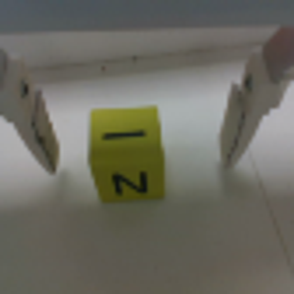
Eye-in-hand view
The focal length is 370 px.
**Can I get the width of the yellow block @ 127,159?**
3.2 centimeters

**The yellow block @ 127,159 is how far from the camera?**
16.6 centimeters

